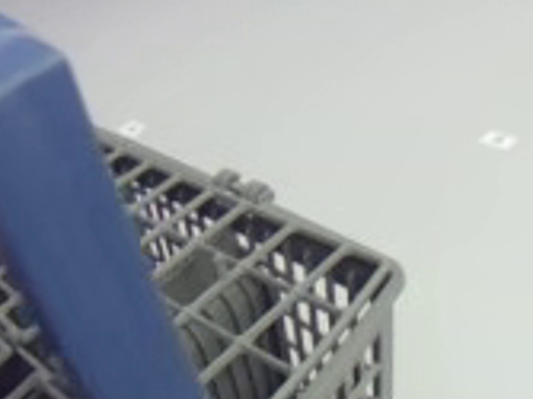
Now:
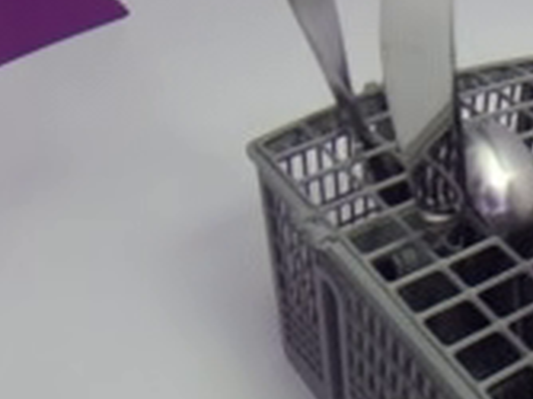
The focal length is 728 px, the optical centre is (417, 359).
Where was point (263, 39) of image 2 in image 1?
out of view
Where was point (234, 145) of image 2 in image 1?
out of view
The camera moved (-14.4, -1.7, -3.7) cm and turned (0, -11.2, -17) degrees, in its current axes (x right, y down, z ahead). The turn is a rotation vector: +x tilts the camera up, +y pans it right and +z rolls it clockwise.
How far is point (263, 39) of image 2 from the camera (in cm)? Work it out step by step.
Same point in image 1: out of view, so can't triangulate
Depth ~ 56.0 cm
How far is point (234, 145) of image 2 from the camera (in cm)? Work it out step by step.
Same point in image 1: out of view, so can't triangulate
Depth ~ 46.1 cm
